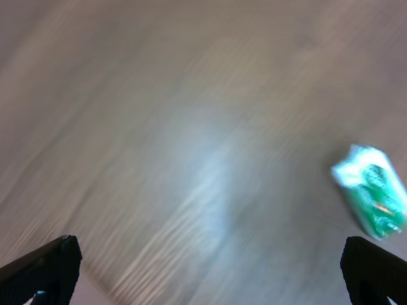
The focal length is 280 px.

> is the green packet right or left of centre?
right
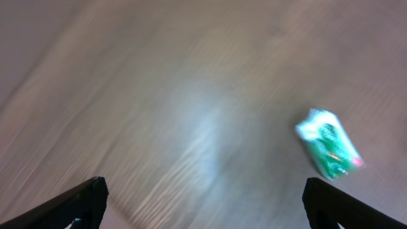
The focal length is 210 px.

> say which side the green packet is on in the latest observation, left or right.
right
